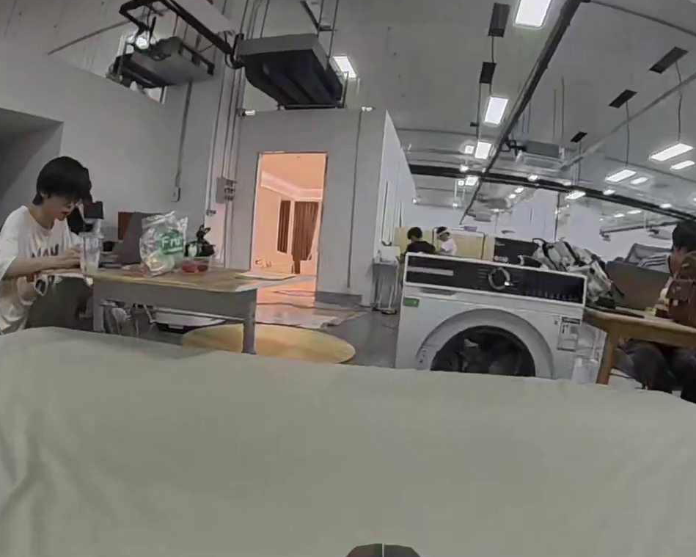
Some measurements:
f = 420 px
1. Which is farther from the spot the photo was taken from, the point at (123, 184) or the point at (552, 184)?
The point at (552, 184)
2. The point at (686, 132) — depth? (in metres)
5.47 m
3. Is the point at (208, 115) nearer the camera than the point at (417, 306), or is it the reverse?
The point at (417, 306)
4. Which one is deeper in the image, the point at (190, 153) or the point at (76, 172)?
The point at (190, 153)
5. How far is the point at (123, 184) to the point at (76, 172)? (in metres)
4.21 m
